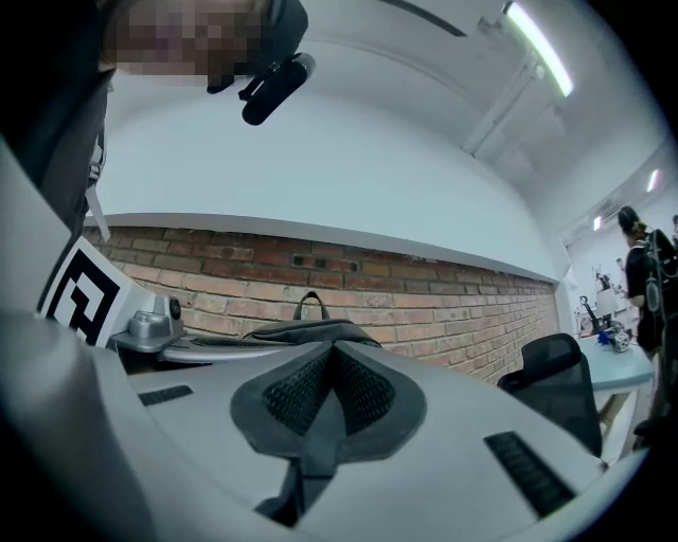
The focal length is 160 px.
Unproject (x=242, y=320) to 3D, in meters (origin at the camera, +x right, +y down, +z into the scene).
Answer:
(-0.275, 0.159, 0.422)

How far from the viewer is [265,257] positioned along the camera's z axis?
0.51 m

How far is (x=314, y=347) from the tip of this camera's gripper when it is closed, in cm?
1.2

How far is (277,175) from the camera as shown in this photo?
0.47 meters

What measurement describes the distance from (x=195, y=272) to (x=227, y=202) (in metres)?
0.26

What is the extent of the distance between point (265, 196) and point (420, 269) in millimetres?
629

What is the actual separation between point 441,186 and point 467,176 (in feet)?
1.79

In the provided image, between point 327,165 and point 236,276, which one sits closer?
point 236,276

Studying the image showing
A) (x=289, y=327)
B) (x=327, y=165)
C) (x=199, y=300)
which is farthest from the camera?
(x=327, y=165)

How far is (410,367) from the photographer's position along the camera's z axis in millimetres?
70

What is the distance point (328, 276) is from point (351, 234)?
158 millimetres

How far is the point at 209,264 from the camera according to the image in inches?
17.90

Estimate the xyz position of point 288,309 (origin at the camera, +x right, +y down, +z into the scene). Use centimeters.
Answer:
(-14.0, 13.1, 46.3)

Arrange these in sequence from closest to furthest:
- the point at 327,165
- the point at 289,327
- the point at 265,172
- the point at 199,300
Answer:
the point at 289,327
the point at 199,300
the point at 265,172
the point at 327,165

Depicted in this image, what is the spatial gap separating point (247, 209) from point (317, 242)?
255 millimetres

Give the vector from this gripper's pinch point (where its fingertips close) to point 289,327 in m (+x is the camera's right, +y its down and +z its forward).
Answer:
(-0.083, 0.069, 0.194)

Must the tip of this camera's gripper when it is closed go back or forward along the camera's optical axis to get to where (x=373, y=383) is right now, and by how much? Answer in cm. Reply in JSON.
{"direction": "back", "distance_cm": 3.8}

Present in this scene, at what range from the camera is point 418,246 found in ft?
1.69

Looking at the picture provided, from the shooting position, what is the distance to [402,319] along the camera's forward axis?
0.53 m

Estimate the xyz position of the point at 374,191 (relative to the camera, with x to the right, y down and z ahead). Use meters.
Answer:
(0.140, -0.269, 0.534)

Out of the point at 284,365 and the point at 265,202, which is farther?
the point at 265,202

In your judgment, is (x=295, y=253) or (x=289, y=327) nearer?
(x=289, y=327)

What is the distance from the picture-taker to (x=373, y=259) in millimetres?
588

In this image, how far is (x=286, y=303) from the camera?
0.47 meters

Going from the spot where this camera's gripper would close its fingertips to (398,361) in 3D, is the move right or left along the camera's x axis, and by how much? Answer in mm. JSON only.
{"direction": "right", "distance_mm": 42}

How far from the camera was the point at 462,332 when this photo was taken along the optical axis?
1.826 ft

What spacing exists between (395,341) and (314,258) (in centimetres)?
39.5
